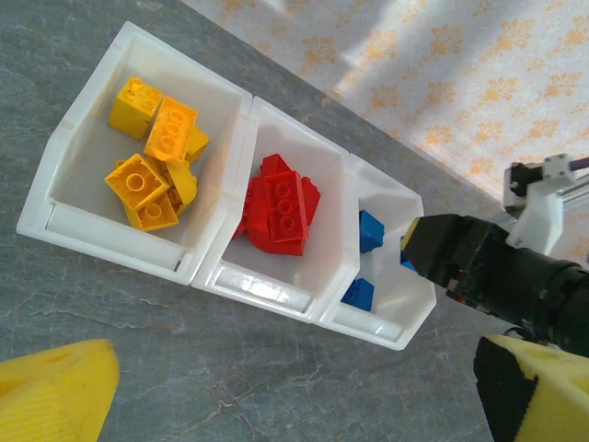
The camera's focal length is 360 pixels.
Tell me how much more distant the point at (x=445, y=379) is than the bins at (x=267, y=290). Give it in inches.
6 in
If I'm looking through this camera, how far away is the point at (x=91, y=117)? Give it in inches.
10 in
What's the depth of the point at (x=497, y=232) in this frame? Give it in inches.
11 in
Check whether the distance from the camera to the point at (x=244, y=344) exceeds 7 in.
yes
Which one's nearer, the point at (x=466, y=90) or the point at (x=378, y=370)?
the point at (x=378, y=370)
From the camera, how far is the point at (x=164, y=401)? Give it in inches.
10 in
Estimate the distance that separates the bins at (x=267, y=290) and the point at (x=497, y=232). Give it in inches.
7 in
